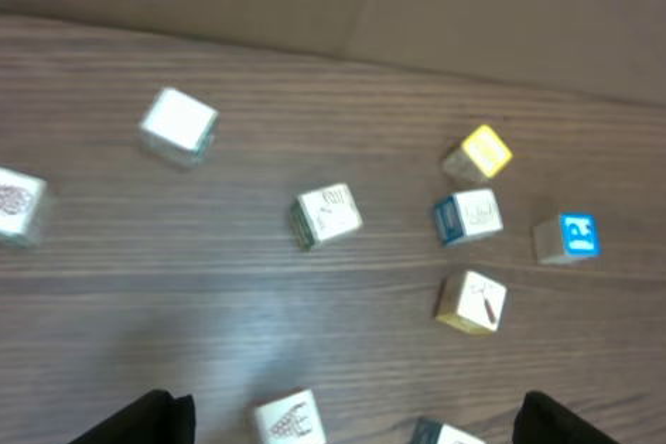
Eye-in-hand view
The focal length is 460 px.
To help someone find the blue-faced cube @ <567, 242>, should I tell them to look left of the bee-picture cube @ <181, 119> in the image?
No

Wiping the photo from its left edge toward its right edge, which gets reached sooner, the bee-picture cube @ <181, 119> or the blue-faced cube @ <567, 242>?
The bee-picture cube

